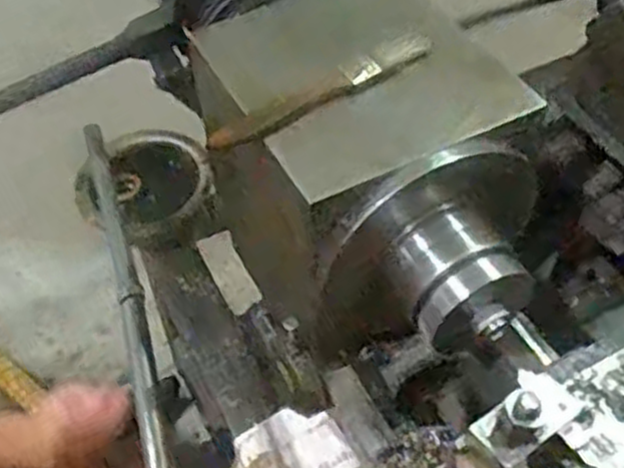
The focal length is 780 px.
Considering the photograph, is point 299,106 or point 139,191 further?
point 139,191

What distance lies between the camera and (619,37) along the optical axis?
642mm

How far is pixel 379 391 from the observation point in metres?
0.586

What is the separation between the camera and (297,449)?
621mm

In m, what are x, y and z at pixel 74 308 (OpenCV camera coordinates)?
(-0.485, 0.151, 1.566)

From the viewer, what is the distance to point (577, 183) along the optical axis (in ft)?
2.331

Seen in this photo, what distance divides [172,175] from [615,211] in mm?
419

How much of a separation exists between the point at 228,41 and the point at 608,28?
1.061 ft

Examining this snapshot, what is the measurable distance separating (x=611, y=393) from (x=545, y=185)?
30.3cm

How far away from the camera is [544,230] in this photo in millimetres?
733

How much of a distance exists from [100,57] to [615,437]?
45.9 cm

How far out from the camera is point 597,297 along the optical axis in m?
0.752

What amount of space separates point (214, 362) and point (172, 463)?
0.098 metres

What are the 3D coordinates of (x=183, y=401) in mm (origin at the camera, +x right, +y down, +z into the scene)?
(-119, 154, 721)

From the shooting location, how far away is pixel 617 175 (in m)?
0.682

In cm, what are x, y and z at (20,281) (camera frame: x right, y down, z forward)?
(-63.4, 10.3, 165.6)

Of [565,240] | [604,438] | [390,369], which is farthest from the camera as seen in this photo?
[565,240]

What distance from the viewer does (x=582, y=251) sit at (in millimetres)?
730

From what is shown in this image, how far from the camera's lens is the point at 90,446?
61.3cm

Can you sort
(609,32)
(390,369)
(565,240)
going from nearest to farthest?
(390,369), (609,32), (565,240)

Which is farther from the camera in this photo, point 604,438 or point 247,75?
point 247,75

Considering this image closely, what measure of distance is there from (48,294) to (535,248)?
1156 millimetres

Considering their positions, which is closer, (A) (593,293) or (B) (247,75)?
(B) (247,75)
